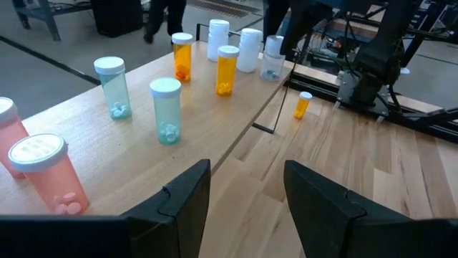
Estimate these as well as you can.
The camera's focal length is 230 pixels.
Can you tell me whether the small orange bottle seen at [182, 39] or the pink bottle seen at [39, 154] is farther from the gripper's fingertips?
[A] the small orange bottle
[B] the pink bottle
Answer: [A] the small orange bottle
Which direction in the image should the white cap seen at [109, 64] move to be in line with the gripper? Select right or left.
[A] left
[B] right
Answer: [B] right
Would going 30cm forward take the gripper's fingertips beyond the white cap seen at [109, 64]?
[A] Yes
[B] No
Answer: [A] Yes
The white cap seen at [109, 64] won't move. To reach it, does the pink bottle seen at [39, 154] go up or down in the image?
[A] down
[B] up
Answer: [B] up
